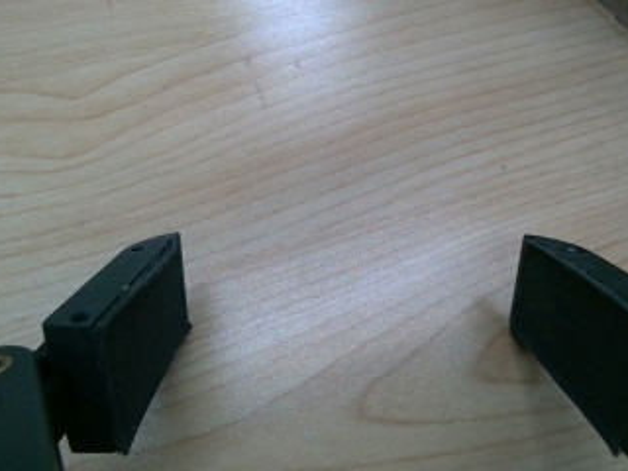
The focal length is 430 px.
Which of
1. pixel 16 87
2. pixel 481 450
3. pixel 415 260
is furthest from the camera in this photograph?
pixel 16 87

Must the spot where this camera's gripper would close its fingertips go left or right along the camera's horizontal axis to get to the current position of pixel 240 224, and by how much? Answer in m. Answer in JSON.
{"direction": "left", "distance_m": 0.029}

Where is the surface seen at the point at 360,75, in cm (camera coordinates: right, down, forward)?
(1.5, -5.4, 14.3)

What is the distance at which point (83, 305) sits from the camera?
0.219 feet

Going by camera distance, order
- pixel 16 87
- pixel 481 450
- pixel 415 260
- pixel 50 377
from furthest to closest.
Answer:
pixel 16 87
pixel 415 260
pixel 481 450
pixel 50 377

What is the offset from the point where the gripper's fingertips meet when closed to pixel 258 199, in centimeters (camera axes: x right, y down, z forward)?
(-2.5, -1.8, 0.7)

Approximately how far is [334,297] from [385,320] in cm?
1.4

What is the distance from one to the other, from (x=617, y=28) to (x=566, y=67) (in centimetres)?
3.2

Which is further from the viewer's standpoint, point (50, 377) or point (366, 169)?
point (366, 169)

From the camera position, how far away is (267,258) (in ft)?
0.367

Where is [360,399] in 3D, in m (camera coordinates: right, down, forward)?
(0.010, 0.037, 0.096)

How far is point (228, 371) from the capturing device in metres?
0.098

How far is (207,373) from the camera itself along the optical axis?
0.098m

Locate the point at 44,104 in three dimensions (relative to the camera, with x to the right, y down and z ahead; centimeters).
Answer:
(-8.7, -4.2, 13.6)

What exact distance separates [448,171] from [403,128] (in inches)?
0.79

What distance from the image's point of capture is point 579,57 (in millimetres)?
148

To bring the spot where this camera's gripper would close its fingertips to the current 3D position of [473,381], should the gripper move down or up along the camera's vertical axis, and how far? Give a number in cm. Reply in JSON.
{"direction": "down", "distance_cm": 2.6}

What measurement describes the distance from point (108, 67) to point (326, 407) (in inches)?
5.10

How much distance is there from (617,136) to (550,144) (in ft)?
0.072

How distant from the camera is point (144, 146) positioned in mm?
128

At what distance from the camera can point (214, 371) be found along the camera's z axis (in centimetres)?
9.8

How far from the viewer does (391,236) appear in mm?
115

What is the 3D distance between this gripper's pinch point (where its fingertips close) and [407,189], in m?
0.028

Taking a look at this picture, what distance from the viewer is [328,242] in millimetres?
114

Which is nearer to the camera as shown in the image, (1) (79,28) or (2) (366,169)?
(2) (366,169)

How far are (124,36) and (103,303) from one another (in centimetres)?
12.2

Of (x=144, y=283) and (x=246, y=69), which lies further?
(x=246, y=69)
